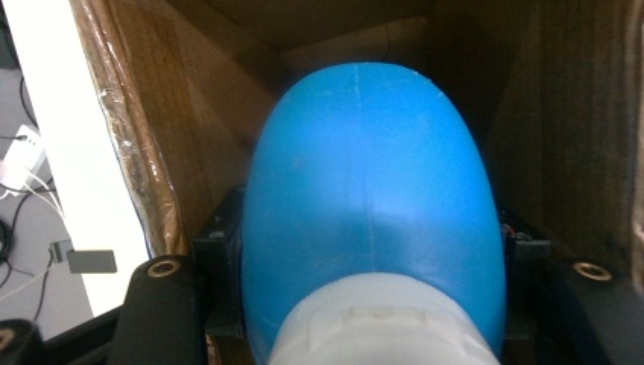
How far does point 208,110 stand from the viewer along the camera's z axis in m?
0.100

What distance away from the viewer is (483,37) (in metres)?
0.118

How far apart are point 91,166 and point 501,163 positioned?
0.293 m

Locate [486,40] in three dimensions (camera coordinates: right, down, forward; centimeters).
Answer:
(5.8, -5.0, 11.5)

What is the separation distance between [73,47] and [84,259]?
0.175m

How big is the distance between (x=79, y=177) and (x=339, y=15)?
24.8 centimetres

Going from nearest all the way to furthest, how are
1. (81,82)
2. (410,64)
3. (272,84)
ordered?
(272,84), (410,64), (81,82)

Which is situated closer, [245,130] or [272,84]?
[245,130]

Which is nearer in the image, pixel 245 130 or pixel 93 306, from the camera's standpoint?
pixel 245 130

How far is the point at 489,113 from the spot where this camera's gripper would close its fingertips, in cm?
6.0

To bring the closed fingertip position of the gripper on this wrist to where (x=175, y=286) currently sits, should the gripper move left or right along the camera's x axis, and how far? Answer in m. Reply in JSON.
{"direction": "left", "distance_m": 0.037}

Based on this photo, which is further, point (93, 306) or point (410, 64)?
point (93, 306)

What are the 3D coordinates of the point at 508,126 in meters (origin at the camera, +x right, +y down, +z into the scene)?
(0.060, -0.018, 0.105)

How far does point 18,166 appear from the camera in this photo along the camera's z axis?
0.957m

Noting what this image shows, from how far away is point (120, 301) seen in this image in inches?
11.61

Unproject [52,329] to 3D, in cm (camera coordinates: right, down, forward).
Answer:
(-89.2, 48.8, 108.4)

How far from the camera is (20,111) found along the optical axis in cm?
92.3

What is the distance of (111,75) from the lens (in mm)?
64

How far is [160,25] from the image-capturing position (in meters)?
0.080

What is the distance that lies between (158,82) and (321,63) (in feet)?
0.494

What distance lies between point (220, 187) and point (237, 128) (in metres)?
0.037

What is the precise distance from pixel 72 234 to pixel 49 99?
114 mm

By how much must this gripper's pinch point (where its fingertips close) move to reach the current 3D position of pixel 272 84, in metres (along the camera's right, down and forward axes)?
(-0.036, -0.058, 0.061)

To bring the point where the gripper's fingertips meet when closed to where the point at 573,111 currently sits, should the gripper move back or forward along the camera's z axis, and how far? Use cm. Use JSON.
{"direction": "back", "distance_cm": 4.0}

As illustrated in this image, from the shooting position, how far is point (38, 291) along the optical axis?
1.056 metres

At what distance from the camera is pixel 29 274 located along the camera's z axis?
3.429ft

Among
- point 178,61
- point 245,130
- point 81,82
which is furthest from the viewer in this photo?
point 81,82
